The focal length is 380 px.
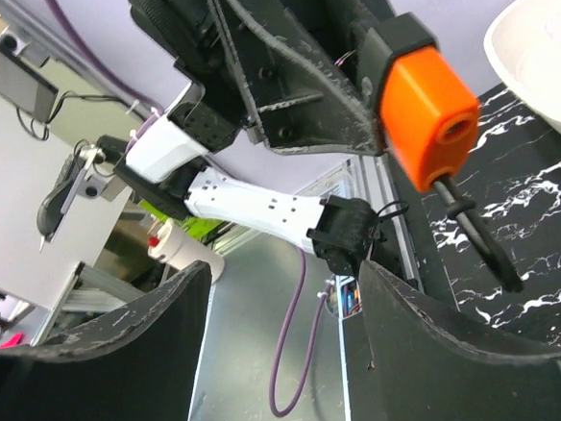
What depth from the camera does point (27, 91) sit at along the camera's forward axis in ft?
1.949

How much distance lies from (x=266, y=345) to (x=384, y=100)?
0.582 m

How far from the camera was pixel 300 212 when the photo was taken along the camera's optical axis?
48.3 centimetres

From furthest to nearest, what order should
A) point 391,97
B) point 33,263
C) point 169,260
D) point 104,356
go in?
1. point 33,263
2. point 169,260
3. point 391,97
4. point 104,356

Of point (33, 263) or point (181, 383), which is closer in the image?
point (181, 383)

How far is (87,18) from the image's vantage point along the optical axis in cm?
61.4

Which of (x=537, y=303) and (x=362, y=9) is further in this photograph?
(x=537, y=303)

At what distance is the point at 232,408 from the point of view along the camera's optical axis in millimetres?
605

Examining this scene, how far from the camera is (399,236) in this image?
56.1cm

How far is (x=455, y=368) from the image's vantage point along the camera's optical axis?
6.6 cm

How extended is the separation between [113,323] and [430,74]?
0.105m

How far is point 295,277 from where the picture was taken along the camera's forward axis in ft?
2.260

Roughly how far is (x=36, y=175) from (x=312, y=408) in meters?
2.269

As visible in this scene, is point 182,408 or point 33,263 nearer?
point 182,408

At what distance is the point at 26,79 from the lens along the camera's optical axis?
0.542 meters

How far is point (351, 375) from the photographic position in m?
0.485

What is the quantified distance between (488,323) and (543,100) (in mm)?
323

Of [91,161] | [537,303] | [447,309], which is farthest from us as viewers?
[91,161]

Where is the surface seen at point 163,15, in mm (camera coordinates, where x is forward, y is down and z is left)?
(244, -126, 75)

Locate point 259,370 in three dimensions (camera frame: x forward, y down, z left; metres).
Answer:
(0.612, 0.262, 0.034)

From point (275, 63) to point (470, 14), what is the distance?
554 millimetres

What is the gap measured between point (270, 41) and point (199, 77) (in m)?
0.152

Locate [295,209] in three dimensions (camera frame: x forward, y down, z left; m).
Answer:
(0.489, -0.002, -0.019)
